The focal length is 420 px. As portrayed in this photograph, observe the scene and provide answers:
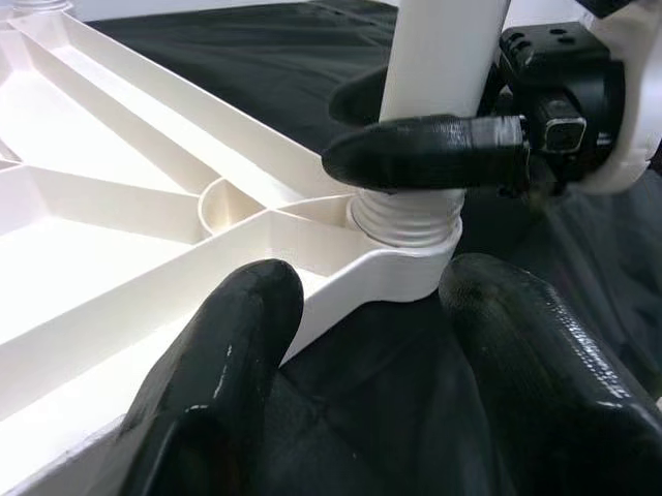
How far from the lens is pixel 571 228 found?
25.1cm

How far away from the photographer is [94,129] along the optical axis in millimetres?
281

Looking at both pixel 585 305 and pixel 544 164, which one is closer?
pixel 544 164

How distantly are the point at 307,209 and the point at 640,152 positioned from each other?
119 millimetres

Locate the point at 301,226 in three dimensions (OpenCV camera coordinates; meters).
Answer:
(-0.014, -0.008, 0.177)

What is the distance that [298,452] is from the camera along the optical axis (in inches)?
5.72

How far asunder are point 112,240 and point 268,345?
6.21 inches

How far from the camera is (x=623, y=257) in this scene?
238 millimetres

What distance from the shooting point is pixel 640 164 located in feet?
0.436

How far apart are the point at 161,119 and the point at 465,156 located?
0.224m

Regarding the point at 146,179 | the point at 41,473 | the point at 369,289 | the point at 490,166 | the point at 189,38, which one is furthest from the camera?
the point at 189,38

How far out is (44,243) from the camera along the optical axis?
0.639 feet

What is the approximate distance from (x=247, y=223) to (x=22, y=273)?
0.103 meters

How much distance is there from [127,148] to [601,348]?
27.6cm

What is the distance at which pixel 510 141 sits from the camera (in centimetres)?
13.1

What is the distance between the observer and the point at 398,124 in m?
0.134

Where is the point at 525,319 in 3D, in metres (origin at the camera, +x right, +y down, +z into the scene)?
(0.030, 0.011, 0.066)

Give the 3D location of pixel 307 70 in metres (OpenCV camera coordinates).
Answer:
(-0.026, -0.175, 0.419)

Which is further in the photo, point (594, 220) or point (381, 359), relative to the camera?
point (594, 220)

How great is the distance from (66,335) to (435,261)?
0.447 feet

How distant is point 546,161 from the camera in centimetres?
14.2

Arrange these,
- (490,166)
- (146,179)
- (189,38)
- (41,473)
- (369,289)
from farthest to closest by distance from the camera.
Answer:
(189,38) → (146,179) → (369,289) → (490,166) → (41,473)

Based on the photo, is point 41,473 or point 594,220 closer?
point 41,473
